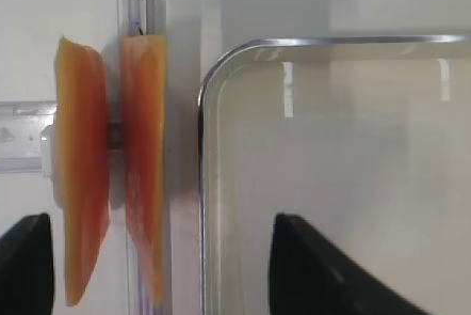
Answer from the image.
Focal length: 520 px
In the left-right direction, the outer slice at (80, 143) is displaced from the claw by 0.026 m to the left.
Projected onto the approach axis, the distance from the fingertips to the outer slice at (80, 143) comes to 0.052 m.
